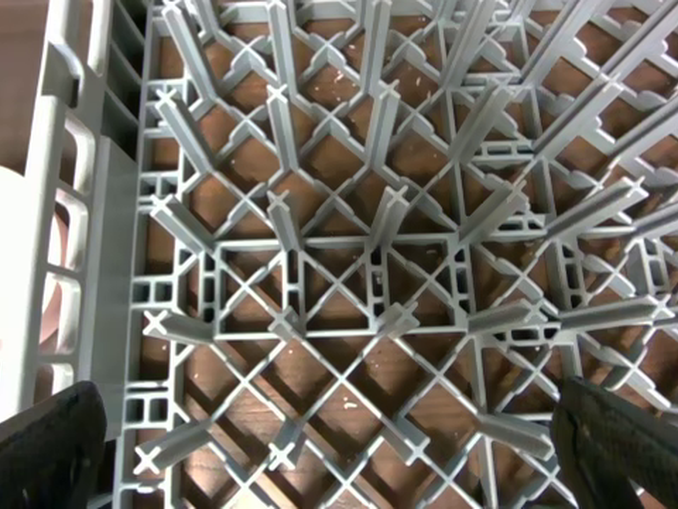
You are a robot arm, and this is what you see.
What depth would a depth sensor at the camera report for the spot at <161, 359>? (in cm) 27.1
Which of the spot at <52, 207> or the spot at <358, 65> is the shorter distance from the camera? spot at <52, 207>
Depth to the spot at <229, 178>, please. (in cm) 30.0
How far off is the spot at <165, 280> from whoever took this picture? (in cm) 27.2
